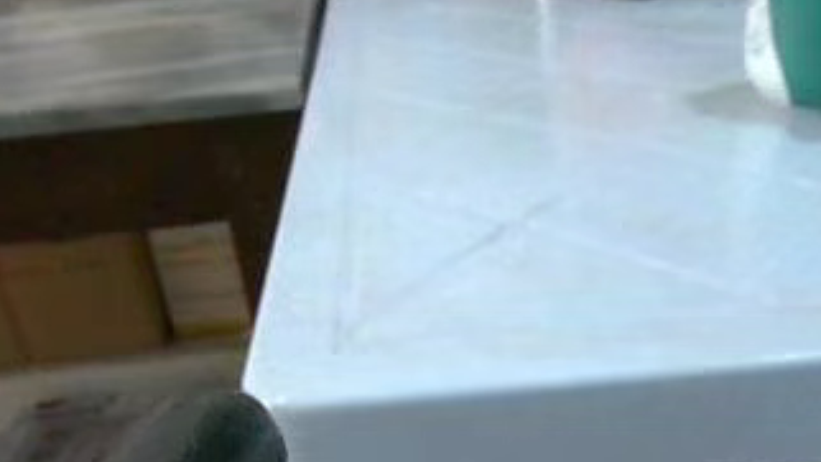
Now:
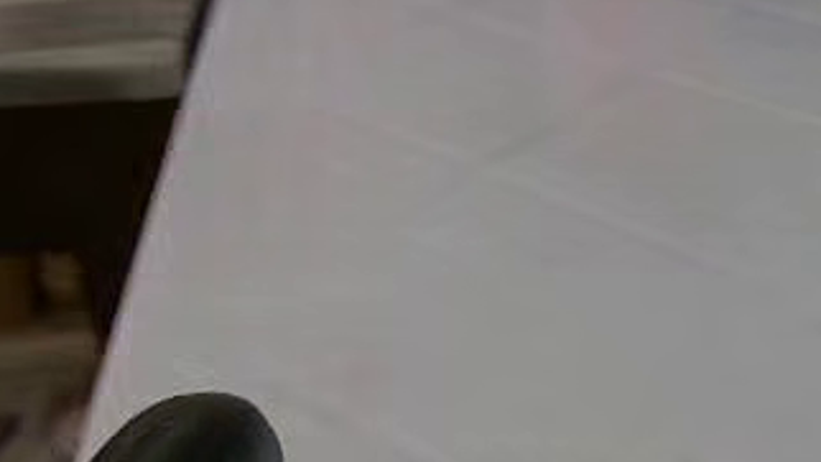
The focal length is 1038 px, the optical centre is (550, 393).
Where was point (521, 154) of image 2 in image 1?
[494, 106]
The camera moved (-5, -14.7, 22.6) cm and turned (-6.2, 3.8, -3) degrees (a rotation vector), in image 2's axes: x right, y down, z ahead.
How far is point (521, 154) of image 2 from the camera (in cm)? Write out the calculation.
Same point in image 1: (494, 106)
Lens distortion: small
With the camera's turn undone = (494, 106) rotated by (6.2, -3.8, 3) degrees = (440, -26)
Disparity in y = -26 − 154 = -180 px
Pixels from centre = -26 − 393 = -419 px
Depth = (focal length × move down − pixels from centre × move ahead) ÷ disparity = (1038 × (-14.7) − (-419) × 22.6) ÷ (-180) = (-15258.6 − (-9469.4)) ÷ (-180) = -5789.2 ÷ (-180) = 32.2 cm
